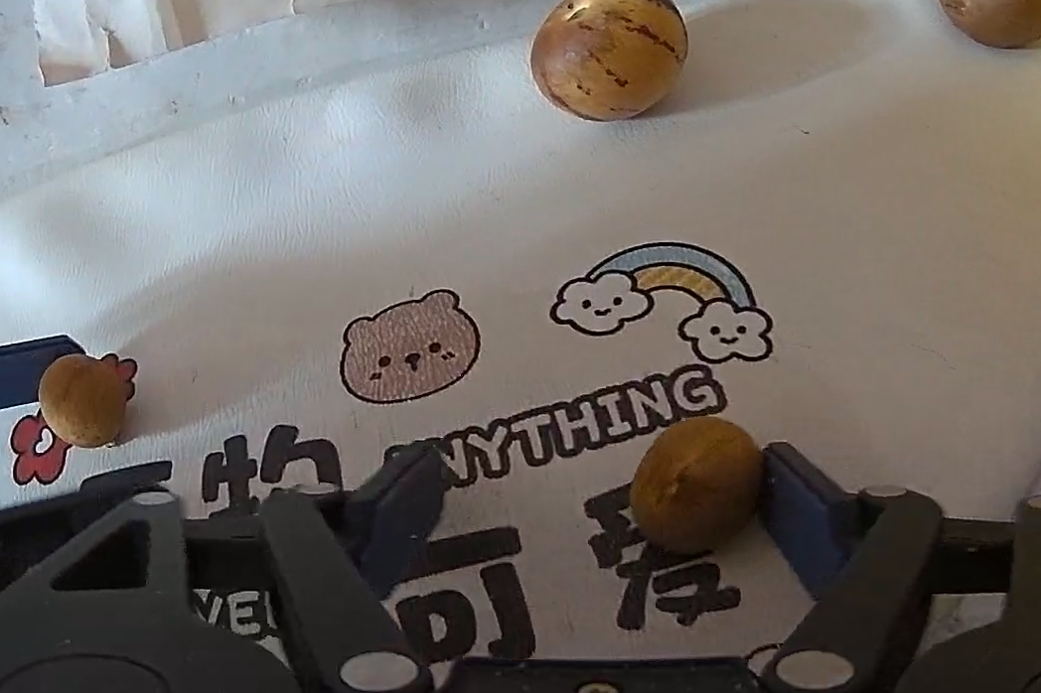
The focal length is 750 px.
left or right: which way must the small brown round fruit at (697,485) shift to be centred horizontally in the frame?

left

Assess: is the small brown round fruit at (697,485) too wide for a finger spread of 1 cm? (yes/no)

yes

